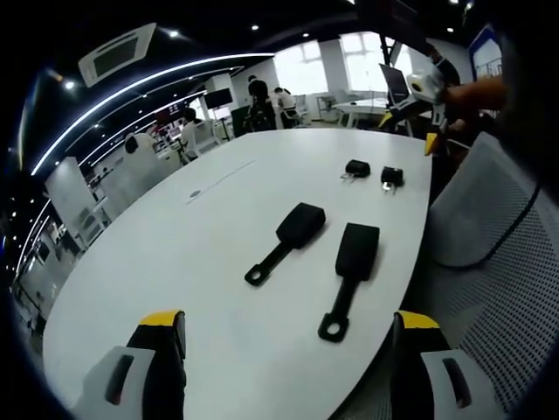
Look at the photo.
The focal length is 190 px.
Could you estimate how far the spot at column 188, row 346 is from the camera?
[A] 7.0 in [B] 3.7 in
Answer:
A
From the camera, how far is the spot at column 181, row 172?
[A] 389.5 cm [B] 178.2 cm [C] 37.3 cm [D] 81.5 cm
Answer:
D
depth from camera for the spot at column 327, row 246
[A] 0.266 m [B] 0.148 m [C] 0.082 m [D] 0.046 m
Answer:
A
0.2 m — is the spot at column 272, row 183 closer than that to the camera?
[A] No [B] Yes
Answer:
A
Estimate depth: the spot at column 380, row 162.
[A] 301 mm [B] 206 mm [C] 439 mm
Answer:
C
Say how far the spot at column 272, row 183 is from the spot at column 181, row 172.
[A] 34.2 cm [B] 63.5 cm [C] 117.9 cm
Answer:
B
